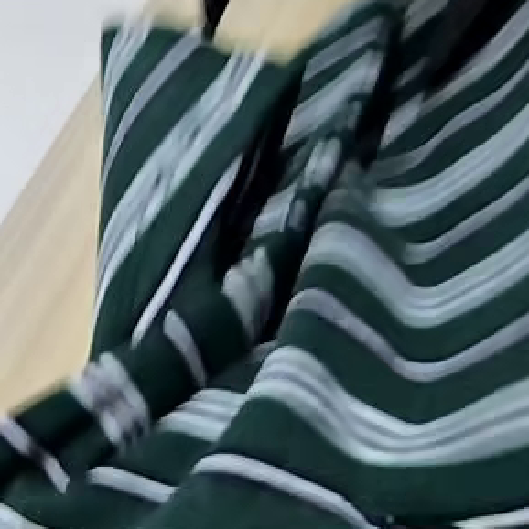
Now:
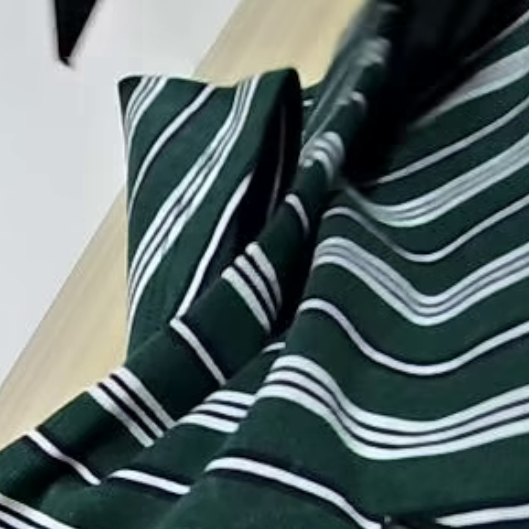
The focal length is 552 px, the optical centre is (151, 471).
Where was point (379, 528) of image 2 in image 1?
on the gripper
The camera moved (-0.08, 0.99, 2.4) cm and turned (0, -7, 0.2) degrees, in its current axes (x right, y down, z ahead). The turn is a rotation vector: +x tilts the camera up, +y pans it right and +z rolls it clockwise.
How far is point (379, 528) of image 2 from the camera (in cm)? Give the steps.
Match in image 1: it moves with the camera, so can't triangulate
Depth by eye ≈ 9.9 cm
